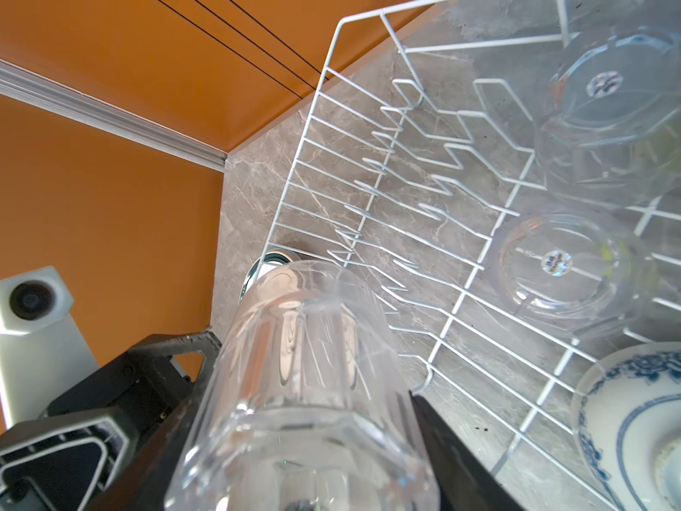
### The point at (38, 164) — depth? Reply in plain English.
The range from the camera to the point at (38, 164) is 49.2 cm.

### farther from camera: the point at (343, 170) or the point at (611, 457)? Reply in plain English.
Of the point at (343, 170) and the point at (611, 457), the one farther from the camera is the point at (343, 170).

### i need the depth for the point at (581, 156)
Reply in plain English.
The point at (581, 156) appears at a camera distance of 18.5 cm.

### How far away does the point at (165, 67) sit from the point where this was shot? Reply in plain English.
The point at (165, 67) appears at a camera distance of 48.2 cm.

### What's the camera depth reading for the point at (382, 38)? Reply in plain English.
The point at (382, 38) sits 45.0 cm from the camera.

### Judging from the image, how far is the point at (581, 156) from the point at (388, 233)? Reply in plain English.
The distance from the point at (581, 156) to the point at (388, 233) is 21.2 cm.

